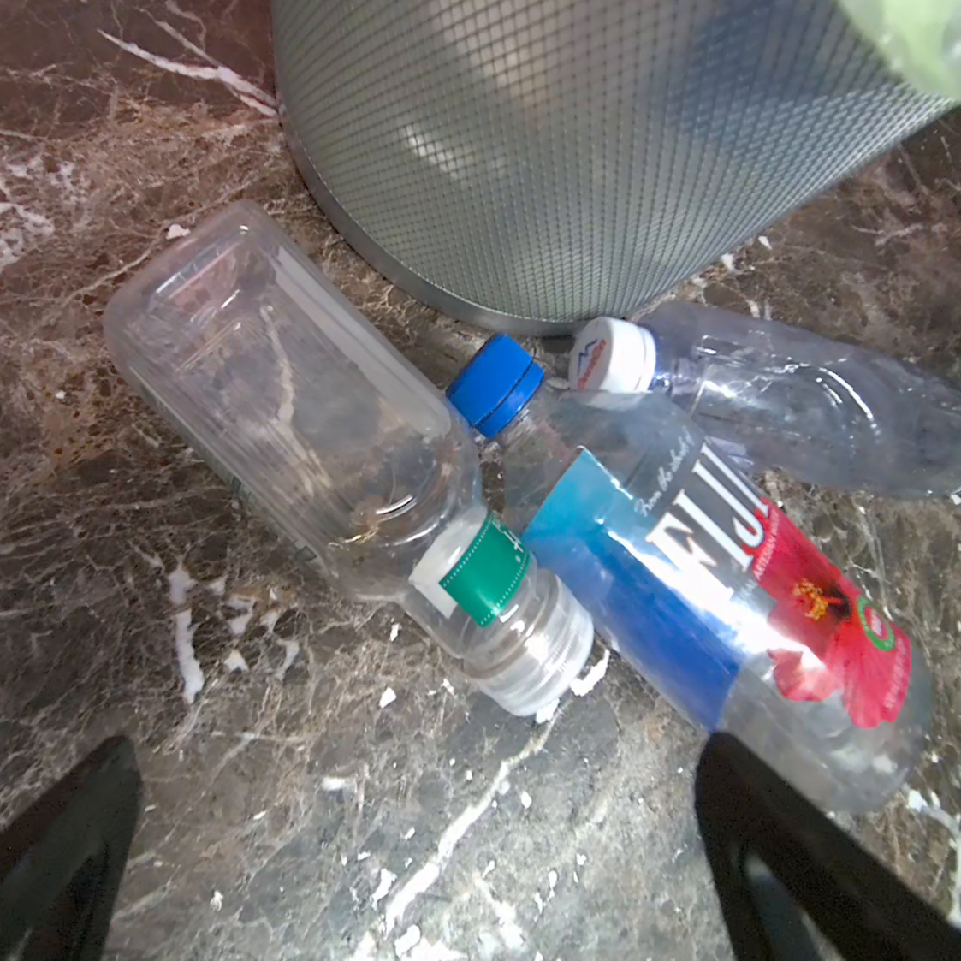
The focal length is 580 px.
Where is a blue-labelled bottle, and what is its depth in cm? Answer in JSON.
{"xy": [729, 612], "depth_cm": 16.8}
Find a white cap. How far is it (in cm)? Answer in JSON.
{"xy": [614, 352], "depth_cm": 20.6}
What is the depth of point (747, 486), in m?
0.183
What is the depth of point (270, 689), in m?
0.188
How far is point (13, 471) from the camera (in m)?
0.183
